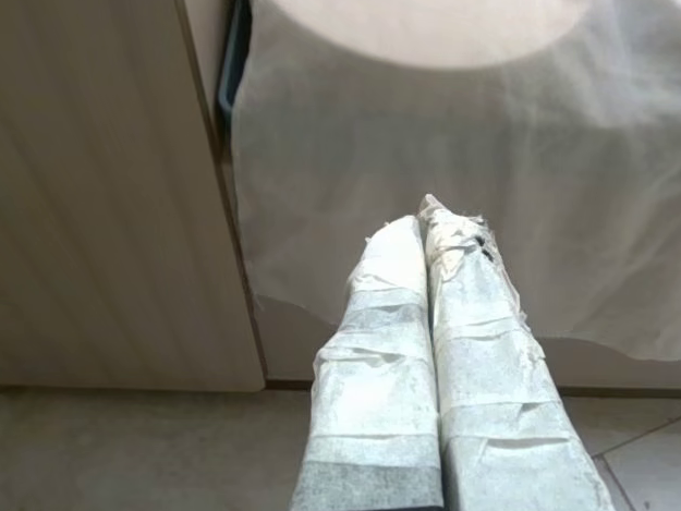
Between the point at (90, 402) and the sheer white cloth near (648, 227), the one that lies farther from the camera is the point at (90, 402).
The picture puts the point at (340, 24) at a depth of 42.2 cm.
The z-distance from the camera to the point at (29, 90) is 39.8 cm.
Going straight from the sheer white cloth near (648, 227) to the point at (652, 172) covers 5.5 cm.
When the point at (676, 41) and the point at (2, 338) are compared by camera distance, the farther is the point at (2, 338).
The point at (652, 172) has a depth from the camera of 45.2 cm.
